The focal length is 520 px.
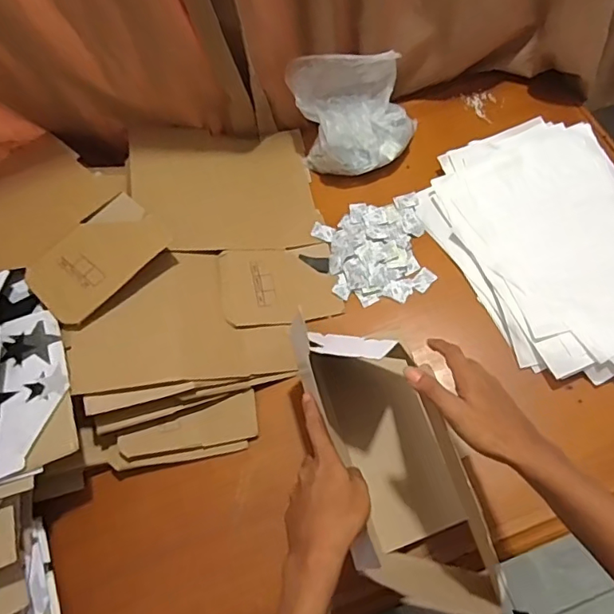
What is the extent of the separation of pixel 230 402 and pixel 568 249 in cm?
56.8

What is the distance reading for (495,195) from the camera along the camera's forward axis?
84.1cm

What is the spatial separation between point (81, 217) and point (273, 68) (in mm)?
402

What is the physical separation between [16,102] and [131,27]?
0.28 metres

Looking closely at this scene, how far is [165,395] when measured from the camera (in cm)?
74.2

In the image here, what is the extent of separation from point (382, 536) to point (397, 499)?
49 mm

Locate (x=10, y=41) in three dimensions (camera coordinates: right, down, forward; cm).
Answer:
(-39.8, -36.0, 70.6)

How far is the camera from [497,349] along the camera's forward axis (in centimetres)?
77.2

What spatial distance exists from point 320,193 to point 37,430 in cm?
56.8

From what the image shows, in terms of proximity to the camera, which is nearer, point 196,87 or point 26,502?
point 26,502

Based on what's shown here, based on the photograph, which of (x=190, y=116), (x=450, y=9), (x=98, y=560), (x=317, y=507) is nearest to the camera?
(x=317, y=507)

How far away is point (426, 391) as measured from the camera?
48.7cm

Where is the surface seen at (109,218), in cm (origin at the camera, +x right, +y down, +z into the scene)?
(-29.8, -13.7, 80.3)

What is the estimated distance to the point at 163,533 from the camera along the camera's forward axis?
0.74m

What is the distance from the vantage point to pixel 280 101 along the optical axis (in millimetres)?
939

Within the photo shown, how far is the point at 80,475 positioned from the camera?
781 mm

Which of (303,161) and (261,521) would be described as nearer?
(261,521)

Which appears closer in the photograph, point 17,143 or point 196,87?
point 196,87

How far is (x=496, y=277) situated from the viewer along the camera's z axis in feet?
2.57

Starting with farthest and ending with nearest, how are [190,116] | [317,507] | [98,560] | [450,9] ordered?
[190,116] → [450,9] → [98,560] → [317,507]

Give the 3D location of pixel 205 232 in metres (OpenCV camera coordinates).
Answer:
(-0.159, -0.120, 0.824)

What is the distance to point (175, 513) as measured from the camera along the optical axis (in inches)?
29.35

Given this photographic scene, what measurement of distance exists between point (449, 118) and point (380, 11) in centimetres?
25.2
